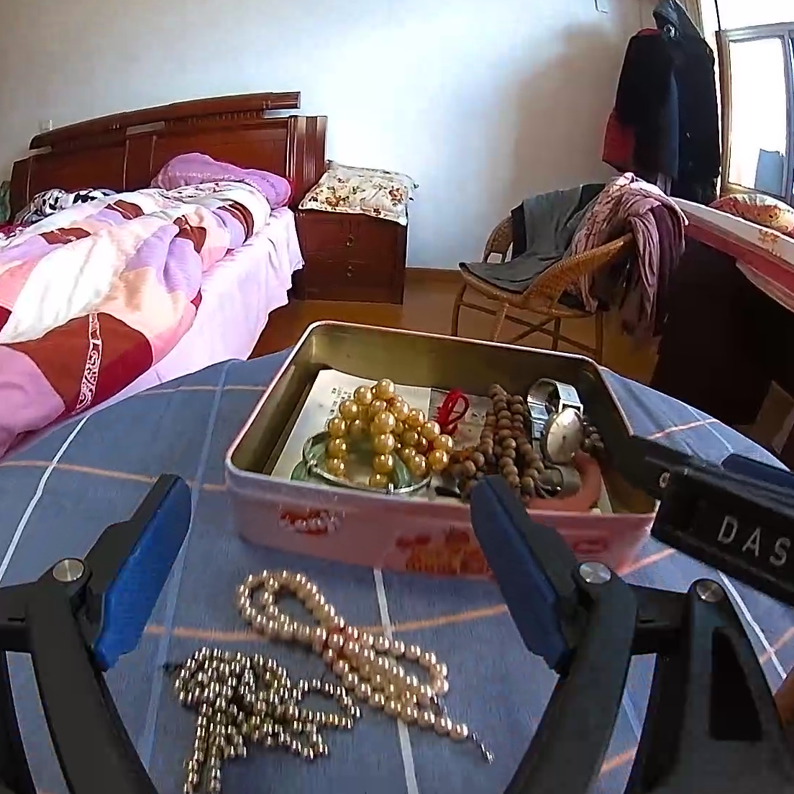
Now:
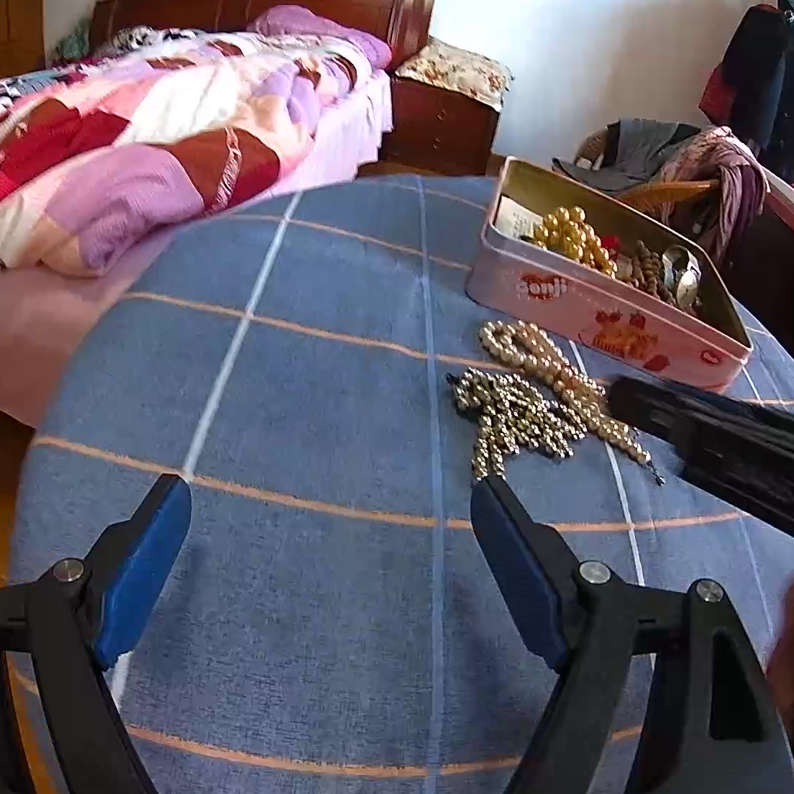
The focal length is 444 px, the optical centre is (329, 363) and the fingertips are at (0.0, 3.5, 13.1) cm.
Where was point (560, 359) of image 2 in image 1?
[330, 621]
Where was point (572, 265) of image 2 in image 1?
[337, 492]
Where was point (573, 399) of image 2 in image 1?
[347, 672]
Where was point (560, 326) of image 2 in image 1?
[356, 556]
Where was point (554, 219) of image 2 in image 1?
[353, 405]
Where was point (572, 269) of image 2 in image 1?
[338, 499]
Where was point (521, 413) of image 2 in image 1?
[248, 710]
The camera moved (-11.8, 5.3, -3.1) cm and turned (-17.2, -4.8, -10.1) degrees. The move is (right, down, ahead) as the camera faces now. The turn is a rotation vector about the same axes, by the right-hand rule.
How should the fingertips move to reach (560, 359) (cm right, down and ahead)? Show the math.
Same point in image 1: (330, 621)
Lens distortion: too large to triangulate
Depth ~ 20.7 cm
Right of the camera ~ 11.9 cm
Down from the camera ~ -0.2 cm
From the fingertips = (right, down, depth) - fingertips = (11.9, -0.2, 20.7) - (0.0, 3.5, 13.1) = (11.9, -3.7, 7.6) cm
Would the fingertips close on that exact spot? no
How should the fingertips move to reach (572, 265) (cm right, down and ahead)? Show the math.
Same point in image 1: (337, 492)
Lens distortion: too large to triangulate
Depth ~ 21.0 cm
Right of the camera ~ 13.1 cm
Down from the camera ~ -5.3 cm
From the fingertips = (right, down, depth) - fingertips = (13.1, -5.3, 21.0) - (0.0, 3.5, 13.1) = (13.1, -8.8, 7.9) cm
Would the fingertips close on that exact spot? no
